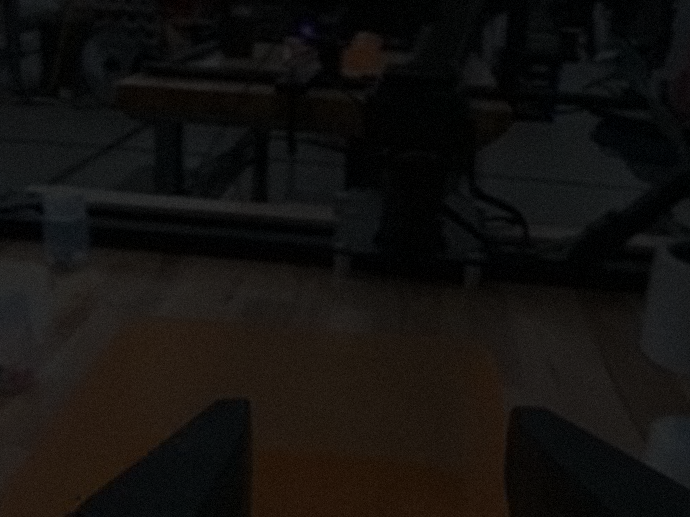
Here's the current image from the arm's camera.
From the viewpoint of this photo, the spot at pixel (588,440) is 94 millimetres away.
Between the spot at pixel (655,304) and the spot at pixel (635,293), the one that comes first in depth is the spot at pixel (655,304).
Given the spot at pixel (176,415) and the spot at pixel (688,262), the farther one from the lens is the spot at pixel (688,262).
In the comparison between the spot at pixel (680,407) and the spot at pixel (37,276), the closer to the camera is the spot at pixel (680,407).
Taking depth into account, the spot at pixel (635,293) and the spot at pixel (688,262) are 137 millimetres apart.
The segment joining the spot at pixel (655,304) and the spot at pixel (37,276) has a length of 461 millimetres.
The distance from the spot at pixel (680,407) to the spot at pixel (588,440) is 498 millimetres.
